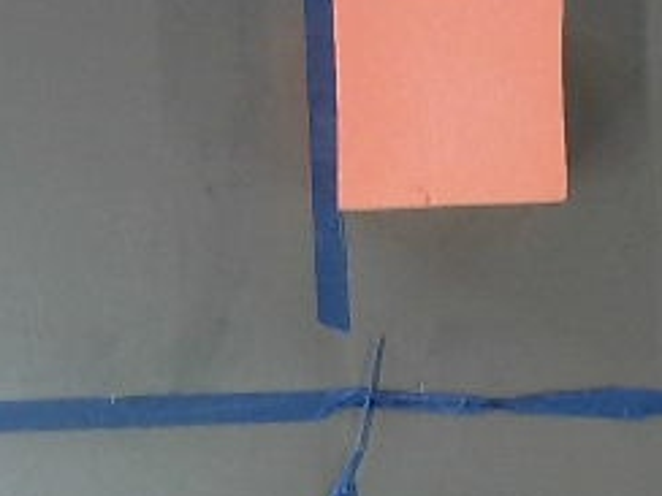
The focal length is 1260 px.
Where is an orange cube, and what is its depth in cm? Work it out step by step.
Pixel: (449, 50)
Edge pixels: (338, 89), (563, 85)
Apparent size = √((563 − 338)² + (89 − 85)²) = 225 px
True size ≈ 5.8 cm
Distance from the camera = focal length × true size ÷ apparent size = 1260 × 5.8 ÷ 225 = 32.5 cm
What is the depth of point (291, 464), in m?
0.400
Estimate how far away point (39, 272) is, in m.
0.388
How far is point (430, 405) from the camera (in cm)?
39.9
